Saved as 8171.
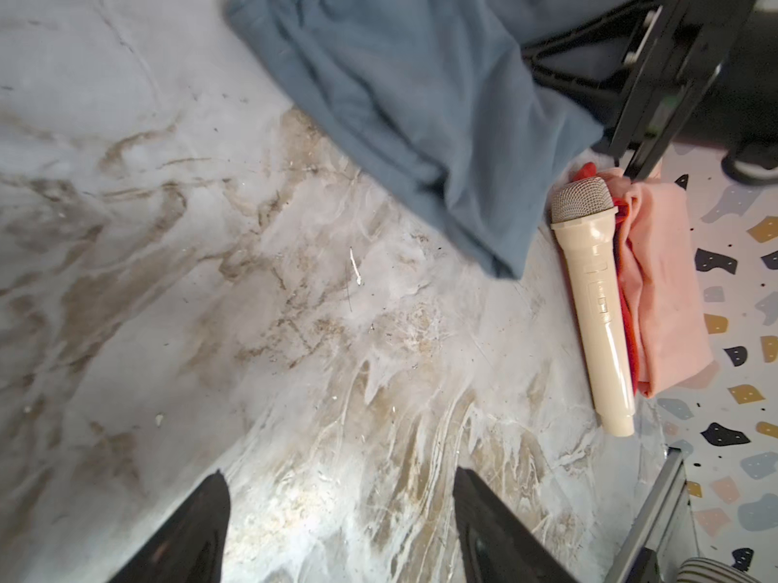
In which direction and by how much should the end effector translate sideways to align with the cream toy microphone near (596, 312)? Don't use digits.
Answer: twenty-three centimetres right
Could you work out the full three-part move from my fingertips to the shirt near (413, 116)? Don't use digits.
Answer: four centimetres right / nine centimetres up / fourteen centimetres forward
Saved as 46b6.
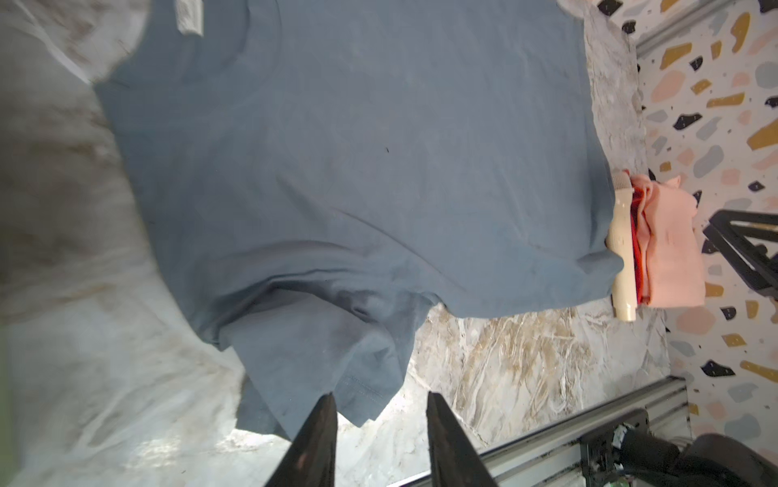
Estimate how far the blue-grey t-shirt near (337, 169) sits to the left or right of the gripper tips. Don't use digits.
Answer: four centimetres left
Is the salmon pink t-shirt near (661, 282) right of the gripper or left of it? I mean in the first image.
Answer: right
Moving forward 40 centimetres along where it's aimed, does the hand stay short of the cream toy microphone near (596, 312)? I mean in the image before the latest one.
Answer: nope
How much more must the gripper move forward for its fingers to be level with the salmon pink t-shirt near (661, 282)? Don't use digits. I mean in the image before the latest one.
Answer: twenty-four centimetres
